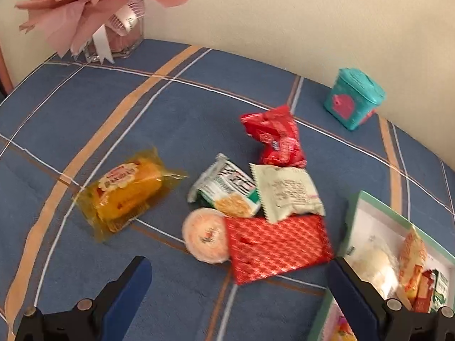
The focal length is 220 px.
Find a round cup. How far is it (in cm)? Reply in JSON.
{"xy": [204, 234], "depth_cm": 18.0}
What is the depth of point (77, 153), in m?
0.229
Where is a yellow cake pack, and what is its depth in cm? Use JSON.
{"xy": [127, 191], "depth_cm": 18.2}
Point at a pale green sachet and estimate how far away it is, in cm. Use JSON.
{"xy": [287, 191], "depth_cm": 21.6}
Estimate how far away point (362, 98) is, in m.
0.279
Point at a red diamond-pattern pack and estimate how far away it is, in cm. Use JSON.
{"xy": [274, 246], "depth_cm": 19.7}
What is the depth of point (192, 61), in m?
0.354
